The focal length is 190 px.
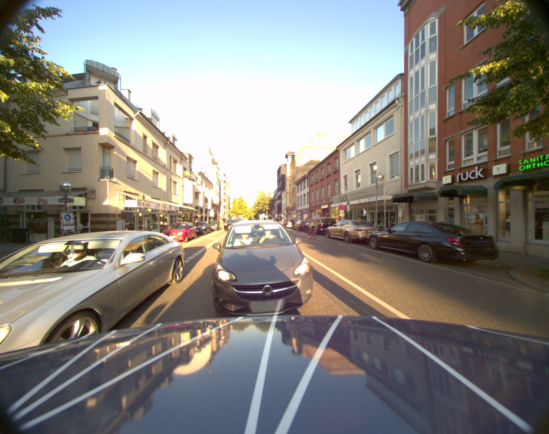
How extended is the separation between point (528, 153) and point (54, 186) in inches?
1006

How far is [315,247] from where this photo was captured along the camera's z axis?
1078 cm

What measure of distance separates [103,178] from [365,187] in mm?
20814

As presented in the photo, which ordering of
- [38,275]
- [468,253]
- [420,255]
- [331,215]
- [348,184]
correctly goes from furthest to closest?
[331,215] → [348,184] → [420,255] → [468,253] → [38,275]

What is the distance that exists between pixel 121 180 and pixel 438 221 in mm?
20970

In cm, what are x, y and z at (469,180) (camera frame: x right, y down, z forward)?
(930, -186, 925)

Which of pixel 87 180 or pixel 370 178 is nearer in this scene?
pixel 87 180

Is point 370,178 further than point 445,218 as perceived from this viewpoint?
Yes

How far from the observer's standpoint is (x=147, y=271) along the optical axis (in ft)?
10.9

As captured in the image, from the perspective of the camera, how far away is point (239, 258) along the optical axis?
130 inches

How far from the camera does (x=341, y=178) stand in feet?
74.1

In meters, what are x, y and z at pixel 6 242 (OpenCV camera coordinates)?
(-18.96, 1.61, 13.59)

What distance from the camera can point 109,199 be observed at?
42.1 feet

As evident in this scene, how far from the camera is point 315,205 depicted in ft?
103

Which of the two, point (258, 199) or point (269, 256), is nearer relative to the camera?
point (269, 256)

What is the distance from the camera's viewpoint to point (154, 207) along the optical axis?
53.5 feet

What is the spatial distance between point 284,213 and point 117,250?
186ft

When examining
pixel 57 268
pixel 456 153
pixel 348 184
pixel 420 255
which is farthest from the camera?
pixel 348 184

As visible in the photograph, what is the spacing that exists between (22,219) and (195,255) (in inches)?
594

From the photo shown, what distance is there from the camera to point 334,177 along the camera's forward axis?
2439 centimetres

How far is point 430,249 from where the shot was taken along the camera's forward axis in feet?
21.6

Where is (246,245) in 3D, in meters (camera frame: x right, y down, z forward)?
(-0.73, 0.67, 4.83)

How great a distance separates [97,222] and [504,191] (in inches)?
830
